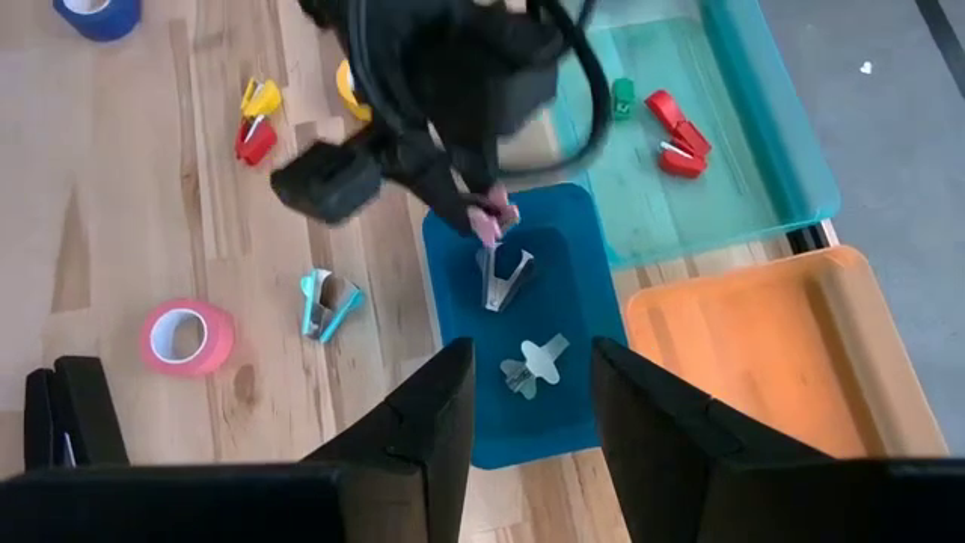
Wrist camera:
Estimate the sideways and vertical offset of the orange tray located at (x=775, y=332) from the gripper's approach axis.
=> You'd move 22.6 centimeters right and 13.4 centimeters down.
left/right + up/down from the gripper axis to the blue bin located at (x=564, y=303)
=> The gripper should go 5.0 centimeters right and 11.2 centimeters down.
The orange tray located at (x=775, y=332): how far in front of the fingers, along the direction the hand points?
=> 26.6 centimeters along the approach axis.
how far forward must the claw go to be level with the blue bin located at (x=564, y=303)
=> 27.6 centimeters ahead.
